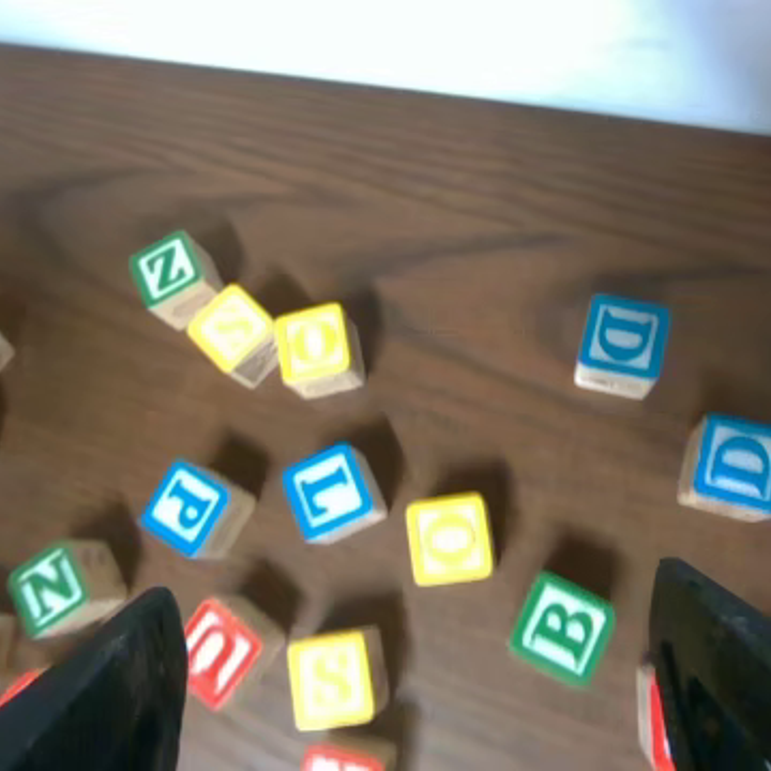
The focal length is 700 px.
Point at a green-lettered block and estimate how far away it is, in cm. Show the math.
Location: (566, 620)
Edges: (523, 611), (605, 649)
Size in the image = sqrt((605 - 523)^2 + (649 - 611)^2) = 90 px
True size: about 3.0 cm
Distance = focal length * true size / size in the image = 700 * 3.0 / 90 = 23.3 cm
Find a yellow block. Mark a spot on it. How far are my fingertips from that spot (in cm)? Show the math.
Where the fingertips would meet: pixel (394, 637), depth: about 9.5 cm
Yellow block: pixel (448, 521), depth: about 26.2 cm
Ahead = object depth - fingertip depth = 26.2 - 9.5 = 16.7 cm
Right of the fingertips: about 2.0 cm
Down from the fingertips: about 1.8 cm
Total distance = sqrt(ahead^2 + right^2 + down^2) = sqrt(16.7^2 + 2.0^2 + 1.8^2) = 16.9 cm
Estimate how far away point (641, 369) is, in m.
0.264
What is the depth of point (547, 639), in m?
0.245
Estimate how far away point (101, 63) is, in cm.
39.6
